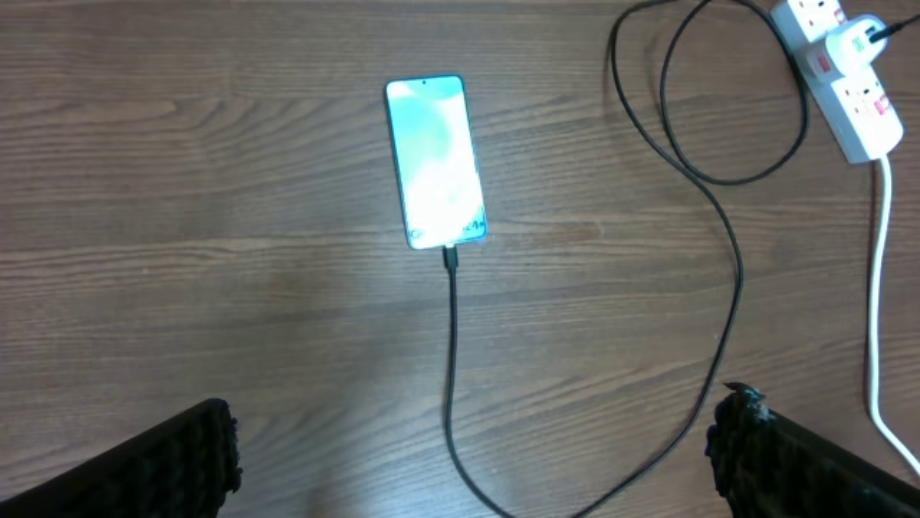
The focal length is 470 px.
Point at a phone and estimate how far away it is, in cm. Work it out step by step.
Location: (426, 100)
Edge pixels: (422, 77), (449, 245)
Size in pixels = √((449 - 422)² + (245 - 77)²) = 170 px
Physical size ≈ 15.9 cm
Depth = focal length · physical size / size in pixels = 470 · 15.9 / 170 = 44.0 cm
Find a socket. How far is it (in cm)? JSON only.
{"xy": [851, 98], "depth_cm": 50.8}
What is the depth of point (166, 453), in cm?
7.0
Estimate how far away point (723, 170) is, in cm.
50.7
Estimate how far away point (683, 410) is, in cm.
49.7
